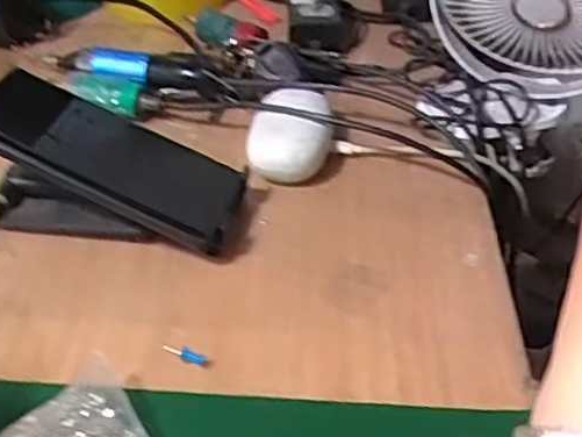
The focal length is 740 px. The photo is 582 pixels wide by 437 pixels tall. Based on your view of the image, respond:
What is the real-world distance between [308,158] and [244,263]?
0.288ft

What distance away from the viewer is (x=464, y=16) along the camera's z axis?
565 mm

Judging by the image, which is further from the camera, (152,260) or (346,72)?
(346,72)

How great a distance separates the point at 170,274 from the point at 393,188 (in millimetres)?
165

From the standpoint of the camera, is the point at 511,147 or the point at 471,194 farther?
the point at 511,147

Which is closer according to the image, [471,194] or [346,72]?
[471,194]

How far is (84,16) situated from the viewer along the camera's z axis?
0.720 m

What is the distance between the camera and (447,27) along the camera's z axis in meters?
0.589

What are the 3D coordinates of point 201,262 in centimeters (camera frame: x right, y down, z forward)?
(-5.4, 2.6, 44.5)

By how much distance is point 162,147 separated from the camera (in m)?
0.483

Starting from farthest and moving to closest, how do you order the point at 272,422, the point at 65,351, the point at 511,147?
1. the point at 511,147
2. the point at 65,351
3. the point at 272,422

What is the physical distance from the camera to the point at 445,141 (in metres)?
0.535

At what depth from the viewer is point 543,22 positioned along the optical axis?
1.745 ft

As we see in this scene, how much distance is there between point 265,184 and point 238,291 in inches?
4.12

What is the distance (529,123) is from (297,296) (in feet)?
0.793

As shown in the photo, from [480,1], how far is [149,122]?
0.856 feet

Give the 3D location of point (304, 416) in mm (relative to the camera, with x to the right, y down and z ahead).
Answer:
(7, 95, 357)

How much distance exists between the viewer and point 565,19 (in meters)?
0.521

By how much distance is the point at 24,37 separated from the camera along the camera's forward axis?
2.295 feet

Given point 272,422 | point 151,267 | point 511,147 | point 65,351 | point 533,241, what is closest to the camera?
point 272,422

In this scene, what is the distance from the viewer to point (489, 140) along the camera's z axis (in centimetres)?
54.7

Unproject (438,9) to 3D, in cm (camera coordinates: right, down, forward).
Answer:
(11.2, -15.9, 57.1)

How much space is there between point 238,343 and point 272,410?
0.161 feet
